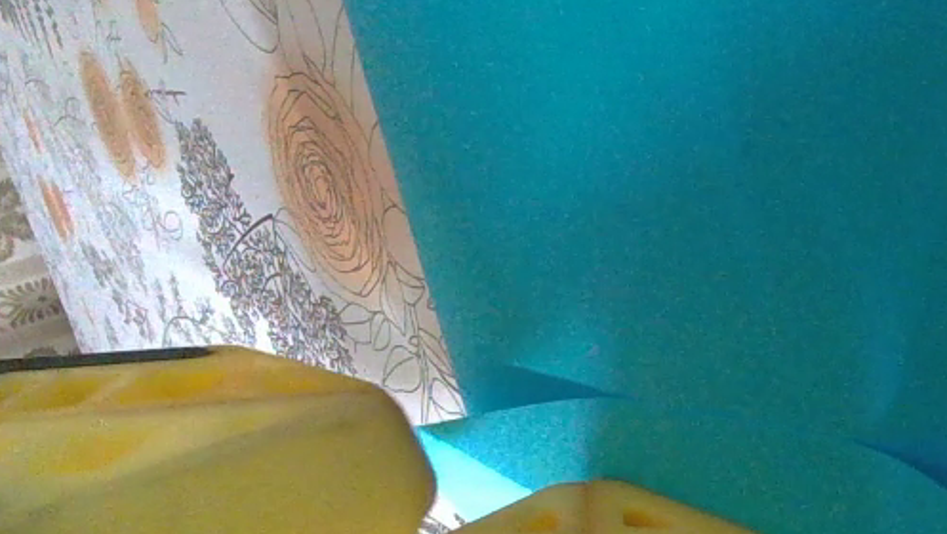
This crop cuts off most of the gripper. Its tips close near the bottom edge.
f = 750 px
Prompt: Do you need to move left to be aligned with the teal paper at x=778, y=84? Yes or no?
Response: no

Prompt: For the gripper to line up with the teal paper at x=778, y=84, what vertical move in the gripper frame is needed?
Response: 0.058 m up

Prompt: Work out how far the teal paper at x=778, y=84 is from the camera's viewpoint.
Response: 0.056 m

